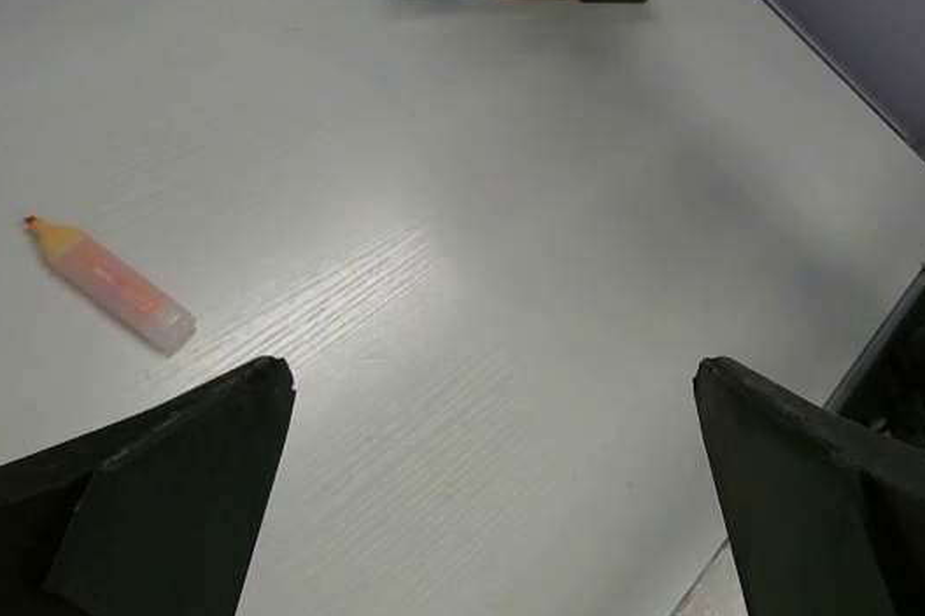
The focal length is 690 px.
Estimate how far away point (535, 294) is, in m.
0.452
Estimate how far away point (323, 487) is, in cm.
35.5
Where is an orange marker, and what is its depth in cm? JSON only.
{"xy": [111, 284], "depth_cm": 35.1}
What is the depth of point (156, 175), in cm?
39.6
